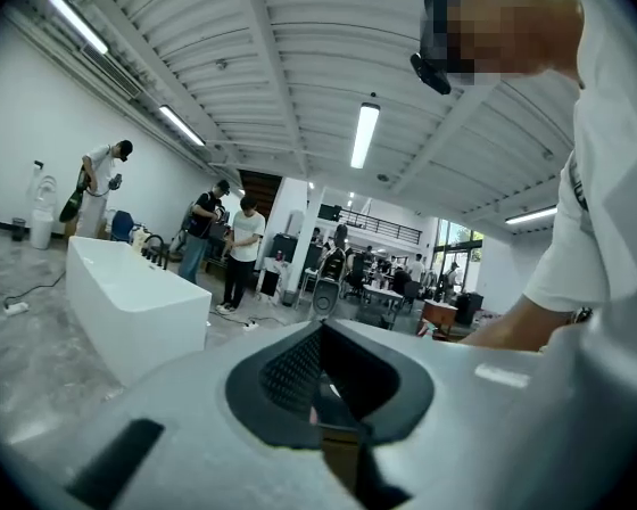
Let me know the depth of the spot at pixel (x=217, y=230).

About 3454 mm.

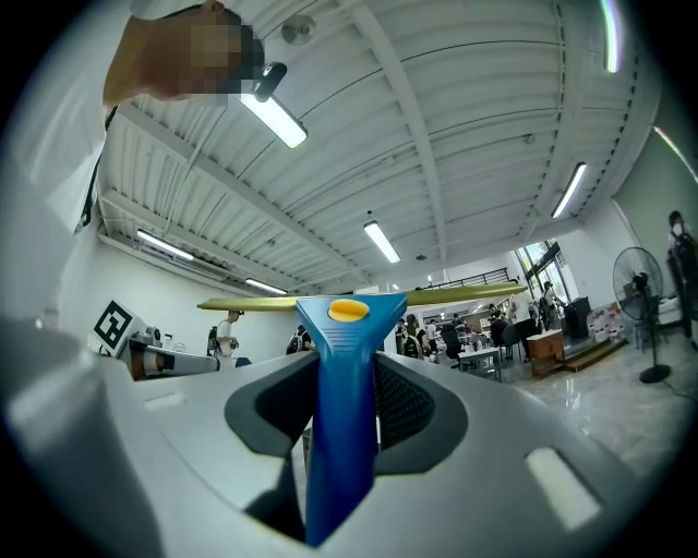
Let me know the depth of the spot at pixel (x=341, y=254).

About 3330 mm.

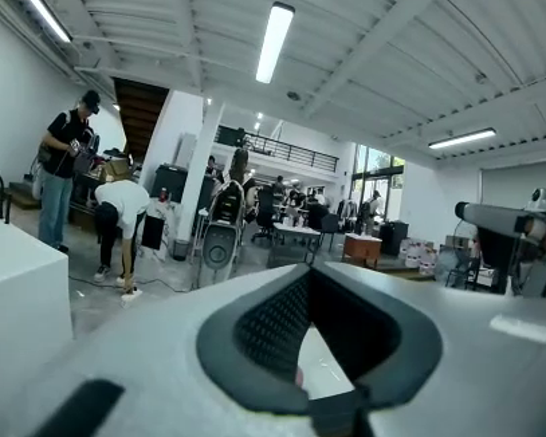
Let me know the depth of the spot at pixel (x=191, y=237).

About 3478 mm.

